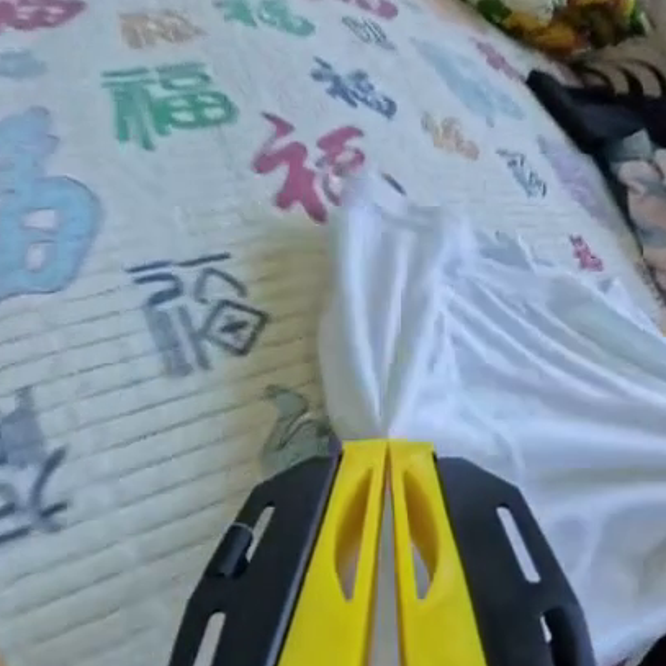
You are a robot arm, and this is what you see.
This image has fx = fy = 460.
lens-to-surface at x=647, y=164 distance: 54.6 cm
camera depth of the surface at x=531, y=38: 79.8 cm
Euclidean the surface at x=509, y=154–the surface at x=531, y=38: 59.4 cm
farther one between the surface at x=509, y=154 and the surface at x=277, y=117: the surface at x=509, y=154
